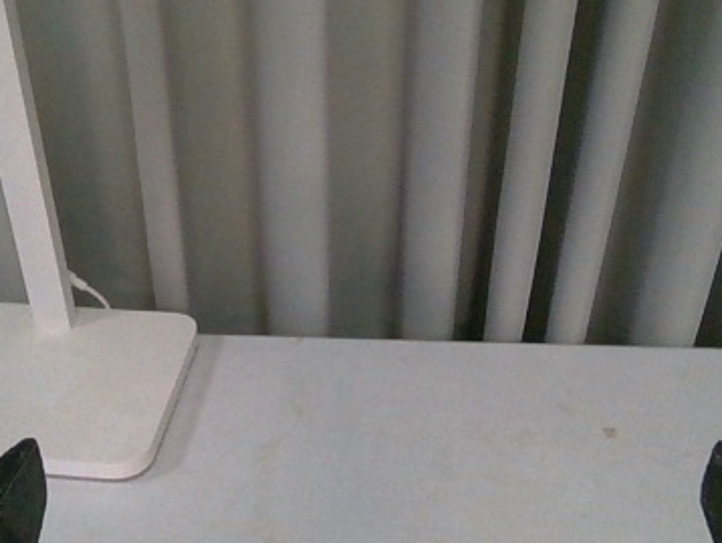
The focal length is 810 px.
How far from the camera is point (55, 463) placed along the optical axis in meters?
0.447

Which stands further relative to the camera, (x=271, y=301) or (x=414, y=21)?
(x=271, y=301)

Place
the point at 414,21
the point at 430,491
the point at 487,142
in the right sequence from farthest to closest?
the point at 487,142 → the point at 414,21 → the point at 430,491

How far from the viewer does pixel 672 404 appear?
542 mm

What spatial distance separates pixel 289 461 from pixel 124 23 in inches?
11.91

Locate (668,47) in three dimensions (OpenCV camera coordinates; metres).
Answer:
(0.198, -0.145, 0.538)

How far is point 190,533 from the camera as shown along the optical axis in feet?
1.395

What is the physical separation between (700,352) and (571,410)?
0.423 feet

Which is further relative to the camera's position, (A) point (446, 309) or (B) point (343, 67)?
(A) point (446, 309)

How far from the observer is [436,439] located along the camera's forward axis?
501 millimetres

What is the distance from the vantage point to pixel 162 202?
0.582 meters

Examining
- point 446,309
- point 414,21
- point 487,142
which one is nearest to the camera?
point 414,21

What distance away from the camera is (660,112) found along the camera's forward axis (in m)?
0.558

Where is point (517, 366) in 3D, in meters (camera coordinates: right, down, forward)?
(0.108, 0.067, 0.574)

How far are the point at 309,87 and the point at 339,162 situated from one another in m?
0.064

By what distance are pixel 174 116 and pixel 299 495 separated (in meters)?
0.281

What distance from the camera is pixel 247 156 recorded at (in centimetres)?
59.2

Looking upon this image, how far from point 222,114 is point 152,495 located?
10.75 inches

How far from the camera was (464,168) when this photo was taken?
0.561m

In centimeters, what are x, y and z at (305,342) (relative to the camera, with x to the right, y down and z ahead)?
(-4.2, 5.2, 59.1)

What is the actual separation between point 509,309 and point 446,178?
11.6 centimetres

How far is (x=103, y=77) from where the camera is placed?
0.566 m

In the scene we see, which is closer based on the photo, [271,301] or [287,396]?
[287,396]
